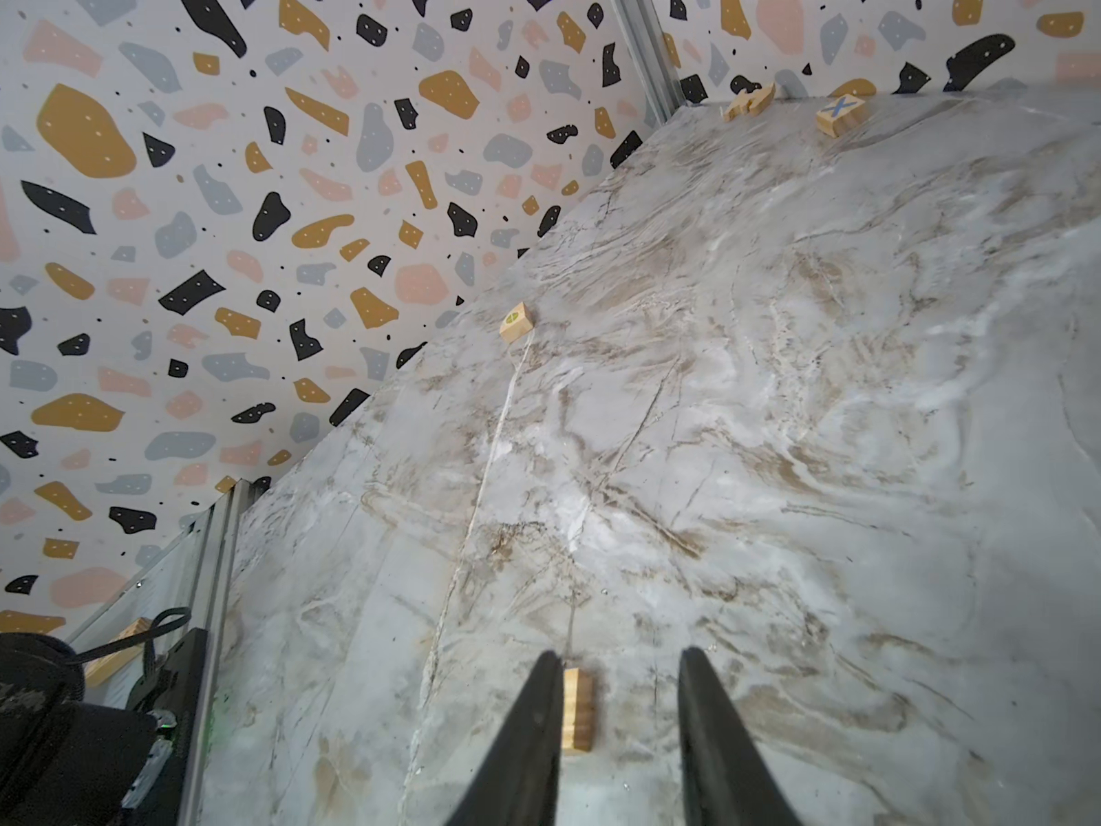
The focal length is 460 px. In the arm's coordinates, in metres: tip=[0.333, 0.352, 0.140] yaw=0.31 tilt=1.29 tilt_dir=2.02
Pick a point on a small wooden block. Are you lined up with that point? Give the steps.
Small wooden block: pixel (578, 686)
Where the gripper would land if it went straight down: (762, 779)
Gap right in the image ≈ -0.073 m
Gap up in the image ≈ 0.036 m
Image right, in the arm's axes = (cos(yaw), sin(yaw)) = (cos(0.31), sin(0.31)) = (0.952, 0.305)
Image up, in the arm's axes = (-sin(yaw), cos(yaw)) = (-0.305, 0.952)
Move = gap right × image right + gap up × image up = -0.073 × (0.952, 0.305) + 0.036 × (-0.305, 0.952) = (-0.080, 0.012) m
Target = tip + move = (0.333, 0.352) + (-0.080, 0.012) = (0.253, 0.364) m
Distance to move = √((-0.080)² + 0.012²) = 0.081 m
Lined up (within 0.02 m)? 0.081 ≥ 0.02, so no
